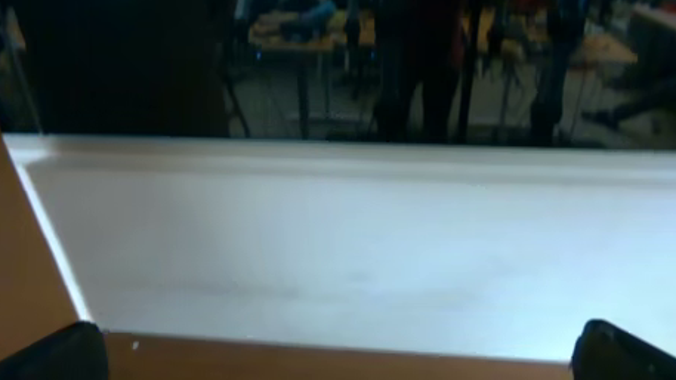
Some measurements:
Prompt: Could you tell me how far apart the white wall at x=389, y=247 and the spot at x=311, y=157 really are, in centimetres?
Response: roughly 19.0 cm

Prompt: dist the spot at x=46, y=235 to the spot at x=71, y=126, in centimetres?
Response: ~20.1 cm

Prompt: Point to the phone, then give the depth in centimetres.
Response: There isn't a phone in this view.

